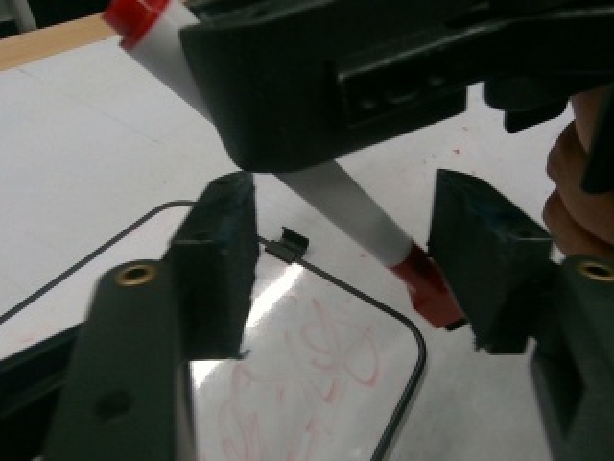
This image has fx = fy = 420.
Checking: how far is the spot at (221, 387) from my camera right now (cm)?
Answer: Around 16.7 centimetres.
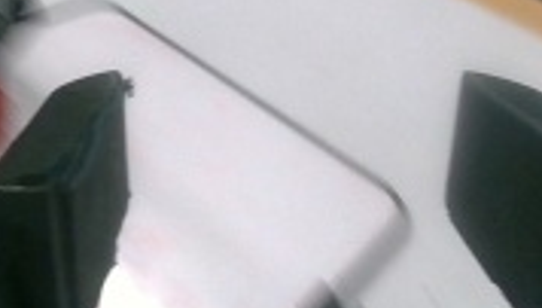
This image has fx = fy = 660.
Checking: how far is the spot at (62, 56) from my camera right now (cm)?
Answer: Around 31.3 centimetres.
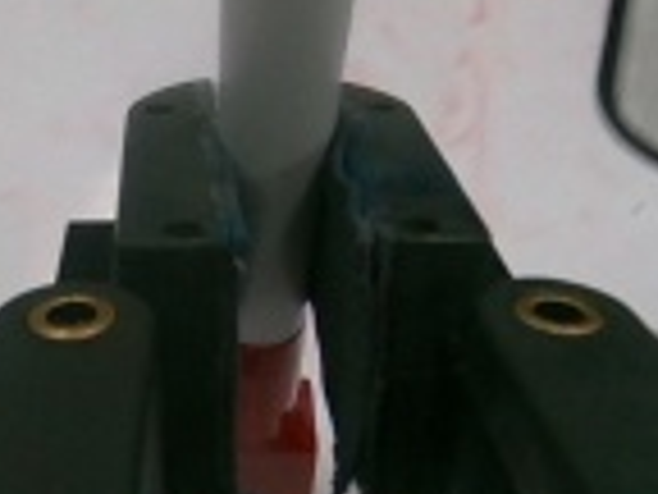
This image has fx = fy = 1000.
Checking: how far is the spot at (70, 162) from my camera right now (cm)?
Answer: Around 17.7 centimetres.
